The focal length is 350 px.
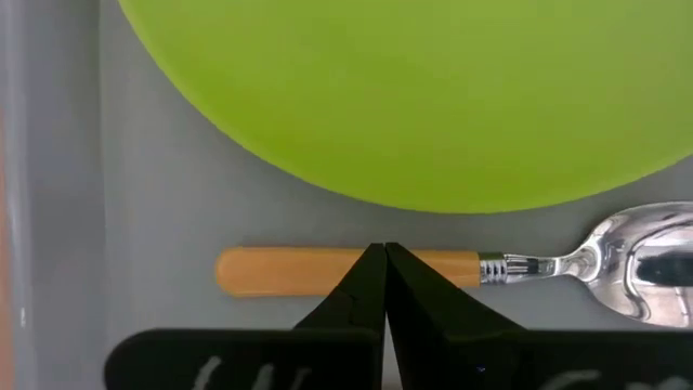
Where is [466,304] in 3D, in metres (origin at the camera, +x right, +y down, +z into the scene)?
(0.023, 0.021, 0.067)

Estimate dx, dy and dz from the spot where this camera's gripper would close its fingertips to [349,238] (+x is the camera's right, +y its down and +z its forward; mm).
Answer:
(-10, -3, 24)

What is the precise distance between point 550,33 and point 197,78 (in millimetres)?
120

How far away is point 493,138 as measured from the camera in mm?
118

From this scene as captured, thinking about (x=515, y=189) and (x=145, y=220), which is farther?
(x=145, y=220)

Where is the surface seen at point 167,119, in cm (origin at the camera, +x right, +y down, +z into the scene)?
(-7.1, -3.0, 13.8)

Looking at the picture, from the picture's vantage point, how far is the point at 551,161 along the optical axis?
0.367ft

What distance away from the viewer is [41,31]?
124mm

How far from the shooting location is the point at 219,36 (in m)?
0.120

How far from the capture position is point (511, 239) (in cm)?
12.7

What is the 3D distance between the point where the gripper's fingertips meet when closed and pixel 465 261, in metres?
0.033

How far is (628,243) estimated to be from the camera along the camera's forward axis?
120 mm

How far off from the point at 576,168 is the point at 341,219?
80 millimetres

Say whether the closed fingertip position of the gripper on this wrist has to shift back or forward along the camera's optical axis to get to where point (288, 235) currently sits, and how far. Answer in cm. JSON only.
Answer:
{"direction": "forward", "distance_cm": 2.7}

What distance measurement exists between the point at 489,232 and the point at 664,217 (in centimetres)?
5.7

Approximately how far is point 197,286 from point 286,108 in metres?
0.080

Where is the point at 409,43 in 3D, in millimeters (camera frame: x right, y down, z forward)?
(22, -54, 124)

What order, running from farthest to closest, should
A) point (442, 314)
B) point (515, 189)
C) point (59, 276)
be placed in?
point (59, 276) > point (515, 189) > point (442, 314)

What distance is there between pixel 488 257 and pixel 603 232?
0.133 ft

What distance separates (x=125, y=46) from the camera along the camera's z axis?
137 millimetres

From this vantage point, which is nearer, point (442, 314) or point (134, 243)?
point (442, 314)

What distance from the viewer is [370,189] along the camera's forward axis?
112mm

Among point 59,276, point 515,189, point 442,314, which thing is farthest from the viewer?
point 59,276

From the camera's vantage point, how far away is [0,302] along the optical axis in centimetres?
12.9

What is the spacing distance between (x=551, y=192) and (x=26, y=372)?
0.197 metres

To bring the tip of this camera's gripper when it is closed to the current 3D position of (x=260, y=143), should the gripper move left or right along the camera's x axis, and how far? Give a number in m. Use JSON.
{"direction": "left", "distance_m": 0.039}
